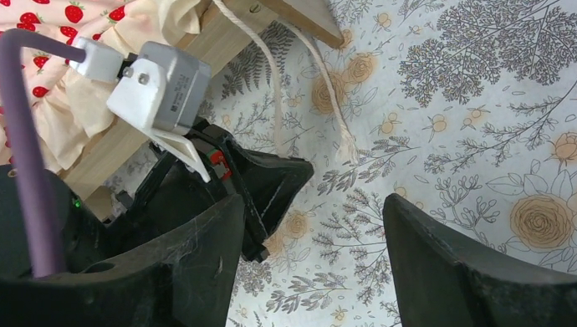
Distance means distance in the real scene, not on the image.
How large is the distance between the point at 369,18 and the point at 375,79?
63 mm

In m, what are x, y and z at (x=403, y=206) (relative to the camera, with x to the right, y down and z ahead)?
(0.039, 0.015, 0.121)

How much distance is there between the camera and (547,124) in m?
0.25

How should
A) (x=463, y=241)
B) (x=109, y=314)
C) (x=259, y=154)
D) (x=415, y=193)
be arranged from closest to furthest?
1. (x=109, y=314)
2. (x=463, y=241)
3. (x=259, y=154)
4. (x=415, y=193)

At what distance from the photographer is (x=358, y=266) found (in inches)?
13.13

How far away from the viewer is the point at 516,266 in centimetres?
7.2

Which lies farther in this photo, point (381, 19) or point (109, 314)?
point (381, 19)

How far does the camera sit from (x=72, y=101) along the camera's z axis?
369mm

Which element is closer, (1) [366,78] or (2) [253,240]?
(2) [253,240]

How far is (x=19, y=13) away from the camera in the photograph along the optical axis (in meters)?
0.37

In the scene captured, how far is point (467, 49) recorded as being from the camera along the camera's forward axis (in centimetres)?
28.6

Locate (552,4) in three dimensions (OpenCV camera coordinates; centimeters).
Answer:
(19.6, -11.8, 25.0)

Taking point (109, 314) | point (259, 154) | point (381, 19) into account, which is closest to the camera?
point (109, 314)

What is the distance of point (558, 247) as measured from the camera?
0.779 feet

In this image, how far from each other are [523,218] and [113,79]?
0.939ft

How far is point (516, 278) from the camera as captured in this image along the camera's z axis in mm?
58

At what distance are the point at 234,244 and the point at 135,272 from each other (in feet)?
0.20

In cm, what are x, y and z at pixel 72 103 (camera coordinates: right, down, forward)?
(-21.3, -6.0, 37.2)

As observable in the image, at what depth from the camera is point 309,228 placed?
372mm

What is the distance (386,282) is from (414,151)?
0.12 metres

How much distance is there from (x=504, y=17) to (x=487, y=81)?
0.05 metres

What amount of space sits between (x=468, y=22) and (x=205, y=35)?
223 mm

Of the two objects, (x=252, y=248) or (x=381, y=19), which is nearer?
(x=252, y=248)
